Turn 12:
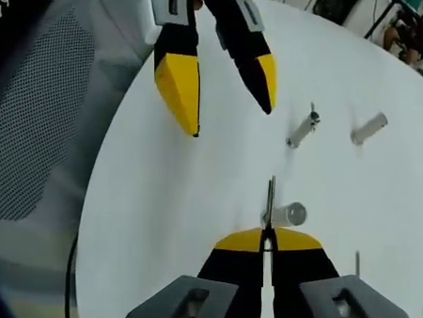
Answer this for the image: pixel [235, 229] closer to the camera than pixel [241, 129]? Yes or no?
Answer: yes
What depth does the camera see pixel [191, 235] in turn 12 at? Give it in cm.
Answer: 19.6 centimeters
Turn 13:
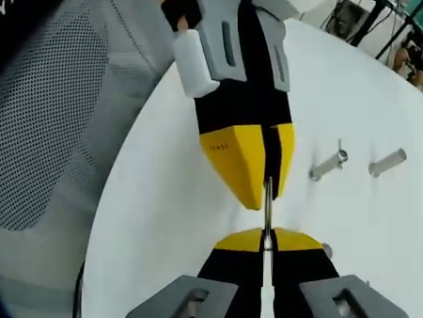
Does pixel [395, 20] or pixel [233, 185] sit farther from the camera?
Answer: pixel [395, 20]
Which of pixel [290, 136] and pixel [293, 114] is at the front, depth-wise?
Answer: pixel [290, 136]
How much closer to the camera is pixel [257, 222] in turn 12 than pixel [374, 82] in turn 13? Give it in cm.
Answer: 11.9 centimeters
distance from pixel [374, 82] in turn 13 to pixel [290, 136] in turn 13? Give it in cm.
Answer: 41.2 centimeters
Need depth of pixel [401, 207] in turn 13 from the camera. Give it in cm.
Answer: 20.6 centimeters
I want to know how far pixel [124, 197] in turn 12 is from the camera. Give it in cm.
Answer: 20.6 centimeters
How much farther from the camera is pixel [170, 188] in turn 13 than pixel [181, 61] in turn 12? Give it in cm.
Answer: 11.0 centimeters
